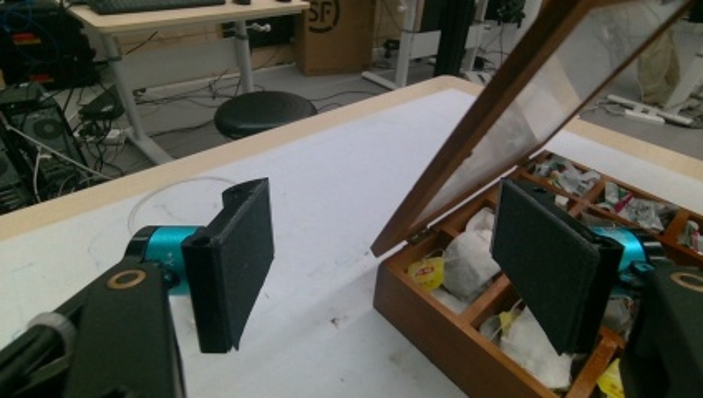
Input: What's the depth of the point at (659, 106) in this frame? Use centimetres. Just the number.
Output: 249.2
Input: How far is the point at (153, 65) from where the picture was taken? Use centimetres. Just the number.
Output: 157.6
Input: For this image, determine the depth of the point at (518, 88). Use centimetres. Just the number.
Output: 14.4
Input: I'd like to know which is nearer the camera: the point at (428, 198) or the point at (226, 97).
Output: point at (428, 198)
